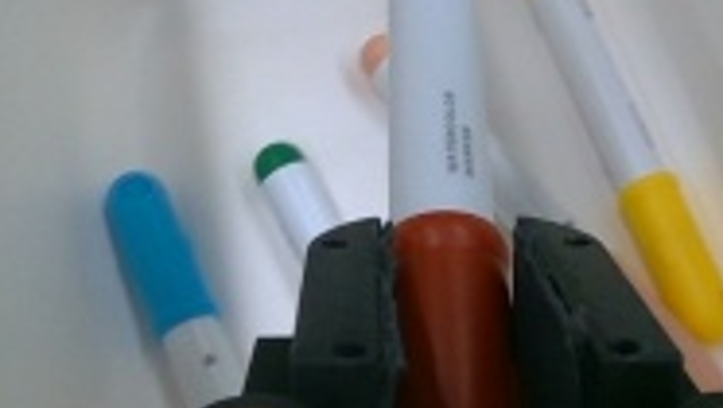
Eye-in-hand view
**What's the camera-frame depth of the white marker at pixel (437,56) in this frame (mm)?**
146 millimeters

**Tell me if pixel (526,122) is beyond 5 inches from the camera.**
Yes

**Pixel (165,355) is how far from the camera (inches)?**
8.5 inches

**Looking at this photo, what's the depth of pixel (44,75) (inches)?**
8.1 inches

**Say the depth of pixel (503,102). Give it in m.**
0.250 meters

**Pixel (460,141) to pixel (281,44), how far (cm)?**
13.8 centimeters

